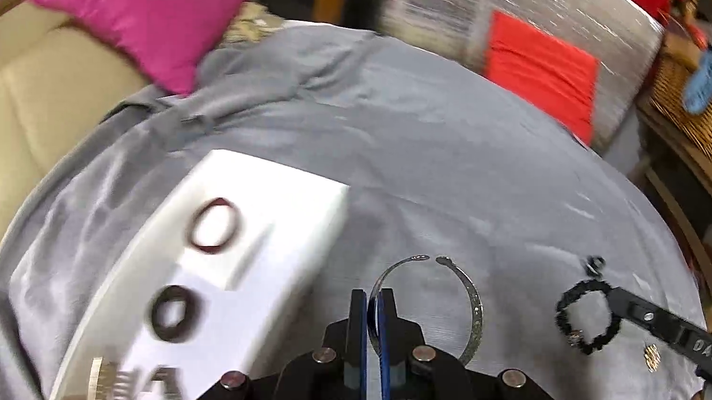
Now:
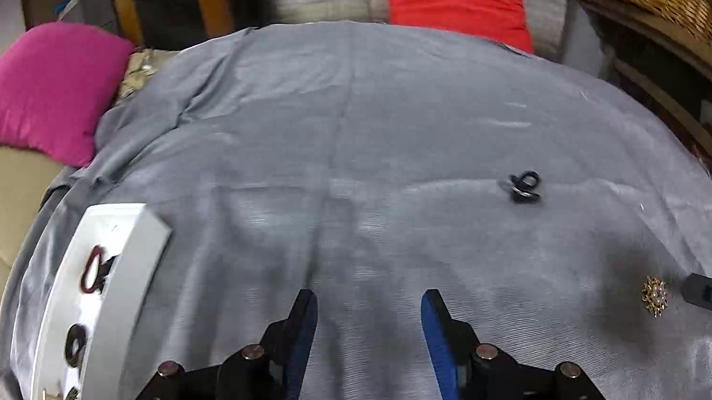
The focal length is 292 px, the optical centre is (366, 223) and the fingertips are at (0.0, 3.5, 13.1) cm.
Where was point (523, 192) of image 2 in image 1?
[593, 269]
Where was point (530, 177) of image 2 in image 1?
[598, 260]
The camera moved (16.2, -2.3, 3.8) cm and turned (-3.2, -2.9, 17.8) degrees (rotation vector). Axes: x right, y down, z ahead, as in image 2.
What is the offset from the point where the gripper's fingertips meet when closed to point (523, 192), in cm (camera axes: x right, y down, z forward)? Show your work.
In image 1: (593, 269)
Lens distortion: too large to triangulate
Estimated depth ≈ 23.7 cm
Right of the camera ≈ 14.3 cm
Down from the camera ≈ -2.8 cm
From the fingertips = (right, down, depth) − fingertips = (14.3, -2.8, 23.7) − (0.0, 3.5, 13.1) = (14.3, -6.3, 10.6) cm
Would the fingertips close on that exact spot? no
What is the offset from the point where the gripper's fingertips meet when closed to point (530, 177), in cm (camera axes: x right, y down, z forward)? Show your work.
In image 1: (598, 260)
Lens distortion: too large to triangulate
Estimated depth ≈ 24.5 cm
Right of the camera ≈ 15.7 cm
Down from the camera ≈ -4.3 cm
From the fingertips = (right, down, depth) − fingertips = (15.7, -4.3, 24.5) − (0.0, 3.5, 13.1) = (15.7, -7.8, 11.4) cm
Would the fingertips close on that exact spot? no
